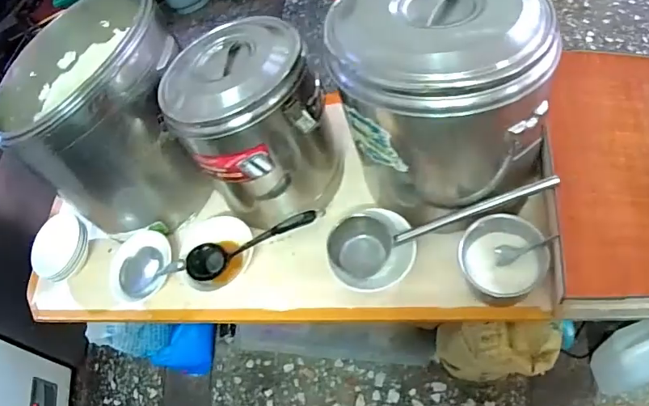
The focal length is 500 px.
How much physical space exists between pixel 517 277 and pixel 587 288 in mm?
153

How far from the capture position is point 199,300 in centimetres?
102.8

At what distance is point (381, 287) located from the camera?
3.136ft

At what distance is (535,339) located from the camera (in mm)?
899

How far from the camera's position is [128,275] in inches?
42.51

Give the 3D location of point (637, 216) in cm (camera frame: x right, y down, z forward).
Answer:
(53.0, 0.2, 73.4)

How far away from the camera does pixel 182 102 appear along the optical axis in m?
0.86

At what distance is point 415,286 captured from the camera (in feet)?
3.07

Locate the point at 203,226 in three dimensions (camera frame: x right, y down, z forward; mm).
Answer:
(-281, 43, 1132)

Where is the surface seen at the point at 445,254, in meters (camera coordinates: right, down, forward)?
(0.227, 0.096, 0.913)

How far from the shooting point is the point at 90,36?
1065 mm

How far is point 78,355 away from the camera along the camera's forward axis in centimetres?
165.3

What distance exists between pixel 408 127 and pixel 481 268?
0.29 m

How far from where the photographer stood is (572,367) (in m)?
1.27
